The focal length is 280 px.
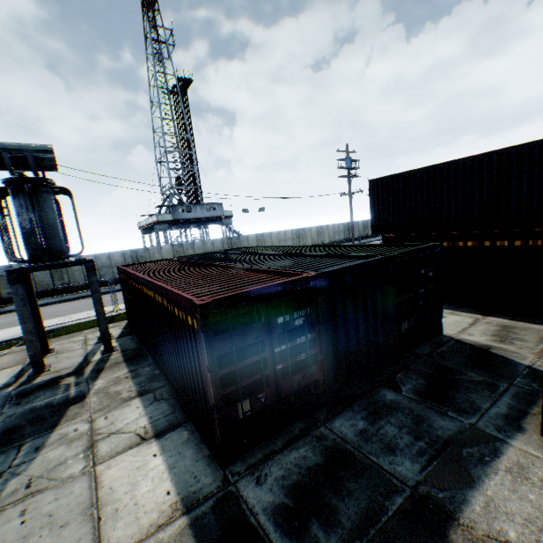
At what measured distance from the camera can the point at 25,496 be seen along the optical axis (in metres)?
4.82

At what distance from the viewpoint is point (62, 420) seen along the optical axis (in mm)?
6906

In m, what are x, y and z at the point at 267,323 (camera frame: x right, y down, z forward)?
(-0.07, 0.99, 5.32)

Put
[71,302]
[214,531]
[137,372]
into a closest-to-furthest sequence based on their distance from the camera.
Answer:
[214,531] < [137,372] < [71,302]

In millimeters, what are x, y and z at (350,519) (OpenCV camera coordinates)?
(1094, 3432, 3842)

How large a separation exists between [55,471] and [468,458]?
292 inches

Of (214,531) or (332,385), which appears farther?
(332,385)

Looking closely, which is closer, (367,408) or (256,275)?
(367,408)

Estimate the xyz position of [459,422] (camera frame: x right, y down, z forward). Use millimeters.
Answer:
(3608, 2906, 5342)

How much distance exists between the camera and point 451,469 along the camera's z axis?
174 inches

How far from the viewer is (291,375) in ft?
18.8

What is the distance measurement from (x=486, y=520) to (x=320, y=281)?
13.9ft

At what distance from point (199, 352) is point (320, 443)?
2.84 m

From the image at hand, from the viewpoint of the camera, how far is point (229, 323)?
4837 mm

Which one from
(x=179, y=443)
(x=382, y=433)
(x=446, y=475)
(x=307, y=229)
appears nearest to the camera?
(x=446, y=475)

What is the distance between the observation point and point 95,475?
5.10 metres

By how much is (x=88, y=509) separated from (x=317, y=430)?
13.2ft

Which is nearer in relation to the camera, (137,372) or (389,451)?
(389,451)

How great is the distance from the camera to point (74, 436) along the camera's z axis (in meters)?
6.23

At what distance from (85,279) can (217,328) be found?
28.2 meters

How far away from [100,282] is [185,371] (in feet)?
86.2

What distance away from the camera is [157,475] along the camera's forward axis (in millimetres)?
4942

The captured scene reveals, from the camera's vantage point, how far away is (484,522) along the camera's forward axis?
11.9ft
